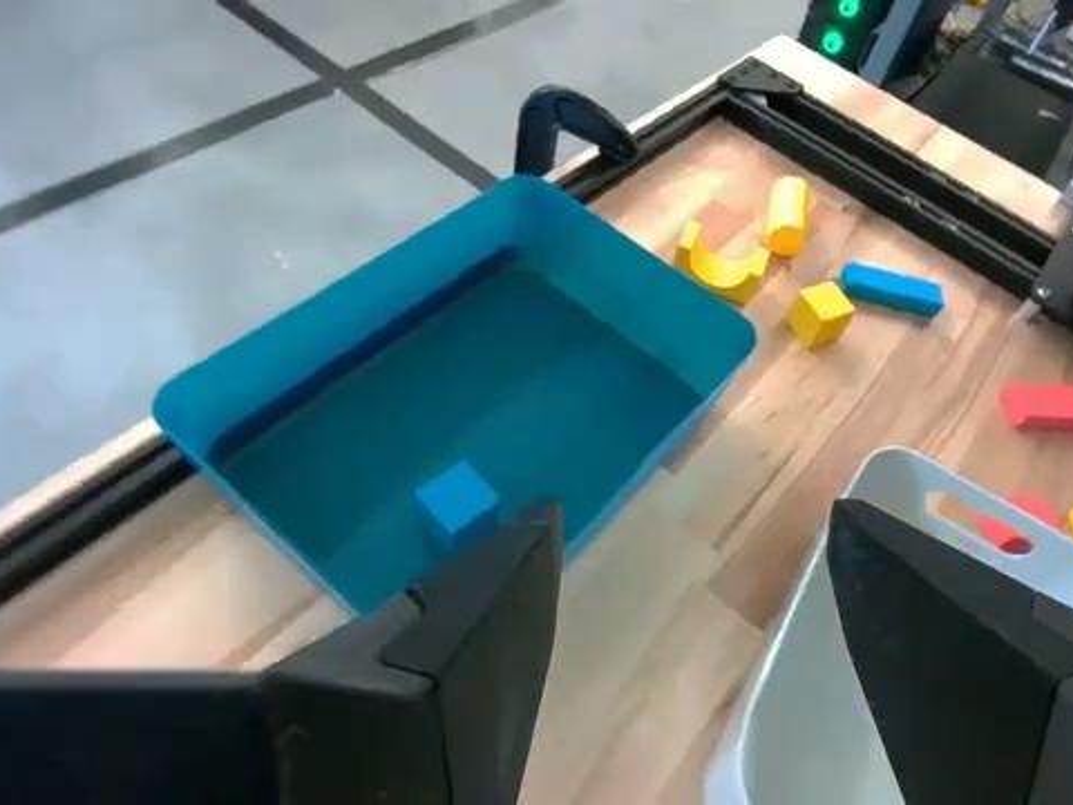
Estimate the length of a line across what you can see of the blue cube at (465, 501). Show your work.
True size ≈ 3.2 cm
Endpoints: (430, 524), (489, 487)
Size in pixels = √((489 - 430)² + (524 - 487)²) = 70 px
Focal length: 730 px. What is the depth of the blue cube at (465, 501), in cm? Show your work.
Depth = focal length × true size / size in pixels = 730 × 3.2 / 70 = 33.4 cm
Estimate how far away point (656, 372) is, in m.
0.46
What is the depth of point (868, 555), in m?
0.09
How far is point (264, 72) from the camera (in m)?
1.87
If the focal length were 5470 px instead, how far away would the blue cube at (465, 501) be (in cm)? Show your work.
Depth = focal length × true size / size in pixels = 5470 × 3.2 / 70 = 250.1 cm
